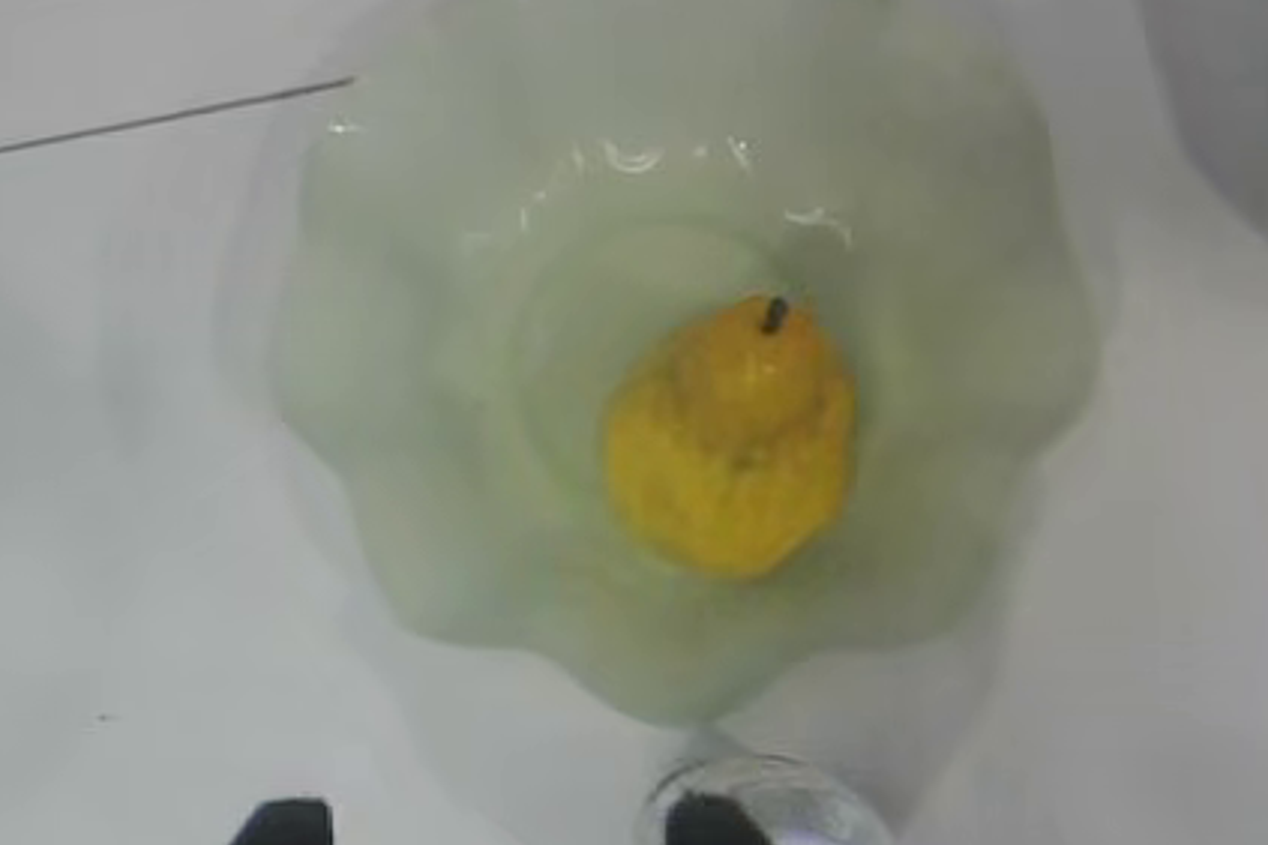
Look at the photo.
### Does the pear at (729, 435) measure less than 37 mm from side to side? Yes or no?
no

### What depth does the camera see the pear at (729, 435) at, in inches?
14.5

